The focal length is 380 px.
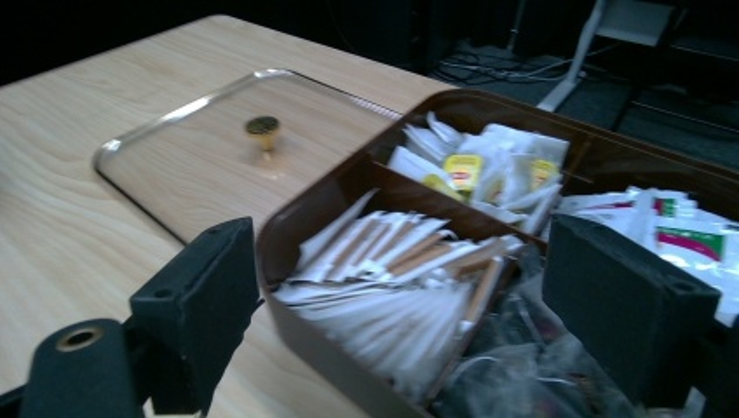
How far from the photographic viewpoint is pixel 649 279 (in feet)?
0.215

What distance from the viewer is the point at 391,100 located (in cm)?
44.3

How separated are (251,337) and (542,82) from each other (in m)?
2.044

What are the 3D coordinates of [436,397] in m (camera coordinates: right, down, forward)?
(0.030, 0.083, 0.165)

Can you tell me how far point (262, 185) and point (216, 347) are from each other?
27.6 centimetres

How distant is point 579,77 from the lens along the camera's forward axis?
74.80 inches

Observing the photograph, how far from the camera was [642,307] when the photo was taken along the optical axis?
0.219ft

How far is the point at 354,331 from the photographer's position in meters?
0.189

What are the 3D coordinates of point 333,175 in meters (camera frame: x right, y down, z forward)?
(-0.023, -0.022, 0.252)

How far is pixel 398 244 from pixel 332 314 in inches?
2.64

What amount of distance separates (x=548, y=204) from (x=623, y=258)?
0.192 meters

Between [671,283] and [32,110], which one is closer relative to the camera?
[671,283]

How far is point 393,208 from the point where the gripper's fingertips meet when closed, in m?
0.164

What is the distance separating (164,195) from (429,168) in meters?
0.228

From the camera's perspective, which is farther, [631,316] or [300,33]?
[300,33]

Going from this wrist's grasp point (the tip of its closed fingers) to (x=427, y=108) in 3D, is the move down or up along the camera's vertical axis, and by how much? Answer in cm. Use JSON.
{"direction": "up", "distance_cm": 9.2}

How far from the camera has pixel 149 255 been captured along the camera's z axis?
0.281 meters

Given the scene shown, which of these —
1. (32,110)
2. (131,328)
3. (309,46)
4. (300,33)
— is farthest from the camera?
(300,33)

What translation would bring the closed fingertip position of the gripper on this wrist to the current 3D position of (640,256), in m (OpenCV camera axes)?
(0.044, 0.003, -0.039)

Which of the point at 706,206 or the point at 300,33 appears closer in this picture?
the point at 706,206

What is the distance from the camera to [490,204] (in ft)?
0.857

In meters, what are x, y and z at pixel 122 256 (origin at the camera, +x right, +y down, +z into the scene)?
(-0.183, 0.036, 0.281)

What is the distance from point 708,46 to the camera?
119.7 cm

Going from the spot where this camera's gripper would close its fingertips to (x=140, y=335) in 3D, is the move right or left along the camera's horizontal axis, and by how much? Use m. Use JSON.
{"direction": "left", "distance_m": 0.047}

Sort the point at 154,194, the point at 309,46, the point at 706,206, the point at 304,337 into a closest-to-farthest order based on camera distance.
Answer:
the point at 304,337 < the point at 706,206 < the point at 154,194 < the point at 309,46

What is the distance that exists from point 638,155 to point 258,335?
0.301 metres

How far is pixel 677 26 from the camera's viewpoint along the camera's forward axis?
1226 millimetres
